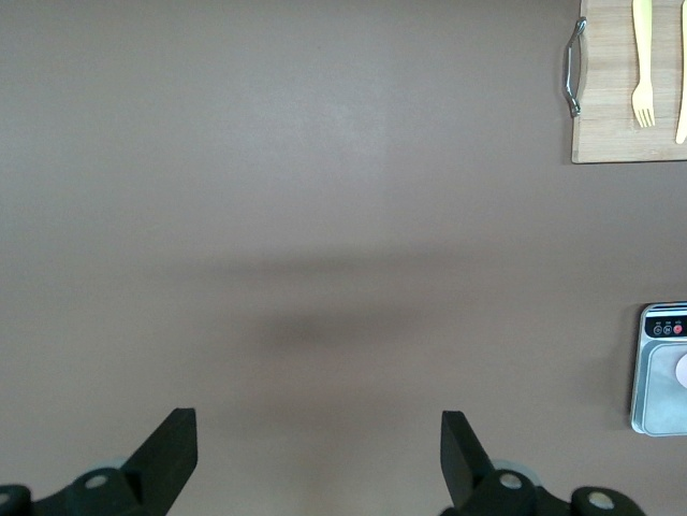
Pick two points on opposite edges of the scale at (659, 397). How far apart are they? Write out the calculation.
Actual size ≈ 19.7 cm
Edges: (659, 304), (659, 435)
Size in the image = 435 - 304 = 131 px
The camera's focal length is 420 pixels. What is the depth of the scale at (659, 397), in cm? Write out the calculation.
Distance = focal length · actual size / size in the image = 420 · 19.7 / 131 = 63.2 cm
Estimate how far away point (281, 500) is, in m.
0.640
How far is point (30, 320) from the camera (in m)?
0.572
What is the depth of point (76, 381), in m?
0.591
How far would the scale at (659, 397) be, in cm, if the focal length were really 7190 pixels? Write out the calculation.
Distance = focal length · actual size / size in the image = 7190 · 19.7 / 131 = 1081.2 cm
